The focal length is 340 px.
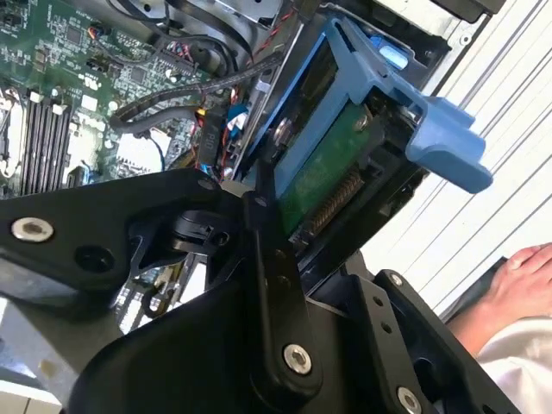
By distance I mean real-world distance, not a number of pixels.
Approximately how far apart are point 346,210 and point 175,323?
62mm

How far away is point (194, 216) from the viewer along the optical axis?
0.340 feet

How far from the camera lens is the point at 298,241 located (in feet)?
0.387

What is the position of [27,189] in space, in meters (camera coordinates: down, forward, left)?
(-0.018, 0.373, 0.273)

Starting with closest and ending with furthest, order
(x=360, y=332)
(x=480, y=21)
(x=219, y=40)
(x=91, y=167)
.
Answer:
(x=360, y=332)
(x=480, y=21)
(x=219, y=40)
(x=91, y=167)

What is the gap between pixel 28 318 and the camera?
6.1cm

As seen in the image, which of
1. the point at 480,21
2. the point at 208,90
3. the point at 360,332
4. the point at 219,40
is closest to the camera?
the point at 360,332

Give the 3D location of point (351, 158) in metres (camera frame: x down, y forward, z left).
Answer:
(-0.014, 0.104, -0.023)

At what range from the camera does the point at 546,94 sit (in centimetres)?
32.2

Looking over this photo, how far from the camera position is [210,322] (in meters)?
0.073

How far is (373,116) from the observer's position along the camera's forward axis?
101mm

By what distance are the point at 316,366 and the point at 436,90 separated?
155 mm

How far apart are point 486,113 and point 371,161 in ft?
1.018

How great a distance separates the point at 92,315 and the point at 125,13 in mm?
309

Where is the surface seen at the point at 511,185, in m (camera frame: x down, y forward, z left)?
(-0.022, 0.374, -0.262)

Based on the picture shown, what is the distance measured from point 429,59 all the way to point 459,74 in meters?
0.183

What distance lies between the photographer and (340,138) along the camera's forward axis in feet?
0.375

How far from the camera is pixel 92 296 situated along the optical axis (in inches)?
2.52

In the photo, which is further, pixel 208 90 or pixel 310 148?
pixel 208 90

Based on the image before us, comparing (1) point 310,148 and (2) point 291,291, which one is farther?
(1) point 310,148

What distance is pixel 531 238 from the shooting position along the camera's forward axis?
0.415m

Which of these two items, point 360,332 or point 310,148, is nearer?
point 360,332
